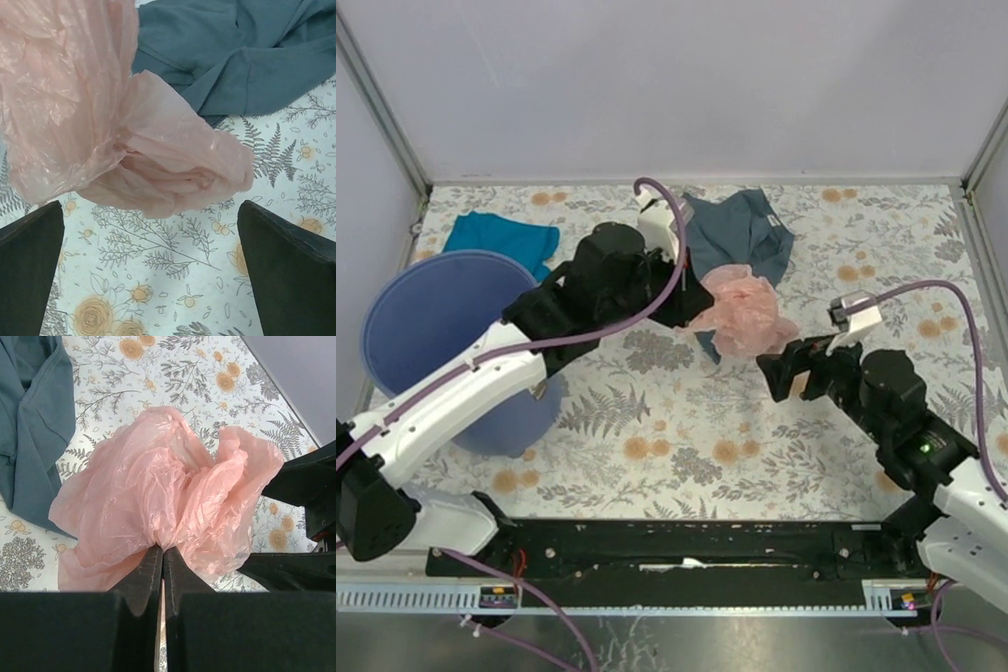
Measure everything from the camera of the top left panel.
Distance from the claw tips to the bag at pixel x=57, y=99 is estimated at 6 centimeters.
